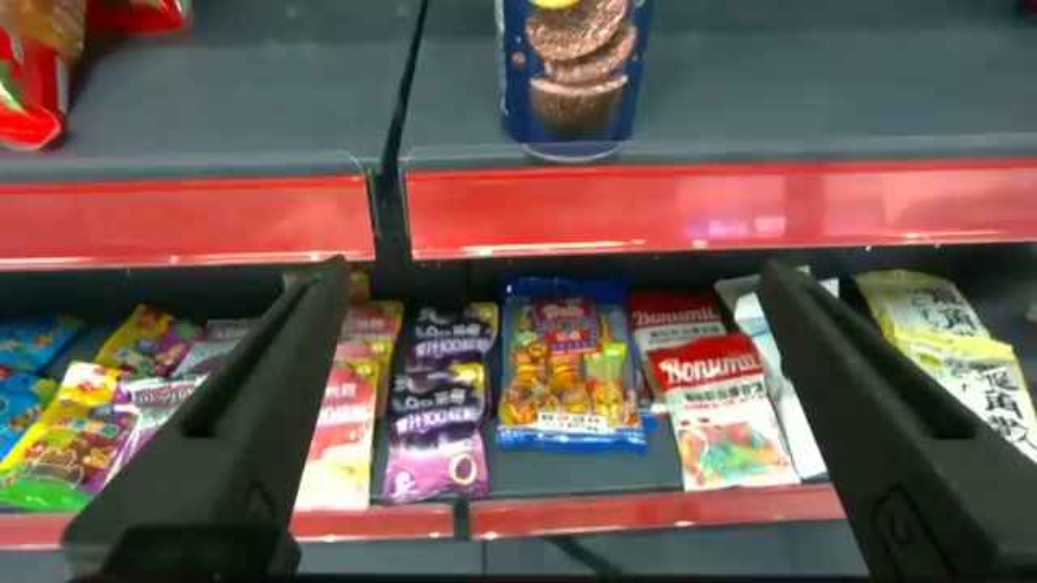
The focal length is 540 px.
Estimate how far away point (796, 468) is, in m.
0.577
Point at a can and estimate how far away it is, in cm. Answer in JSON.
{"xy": [574, 41], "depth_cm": 20.5}
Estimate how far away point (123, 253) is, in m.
0.258
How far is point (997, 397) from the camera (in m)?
0.613
